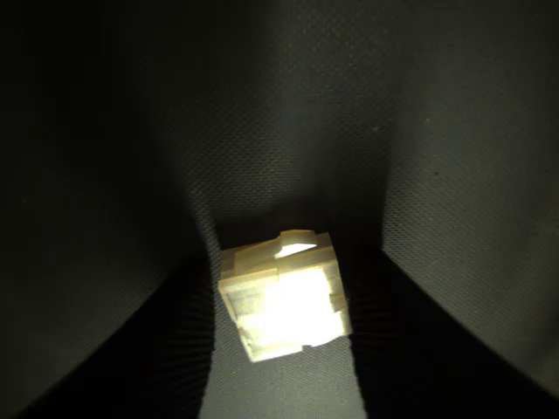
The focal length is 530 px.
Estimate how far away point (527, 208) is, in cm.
12.2
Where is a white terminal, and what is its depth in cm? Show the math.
Position in the image: (280, 287)
Edges: (229, 311), (340, 276)
Size in pixels = sqrt((340 - 229)**2 + (311 - 276)**2) = 116 px
Real size ~ 2.6 cm
Distance = focal length * real size / size in pixels = 530 * 2.6 / 116 = 11.9 cm
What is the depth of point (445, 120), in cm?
10.9
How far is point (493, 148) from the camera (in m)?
0.11
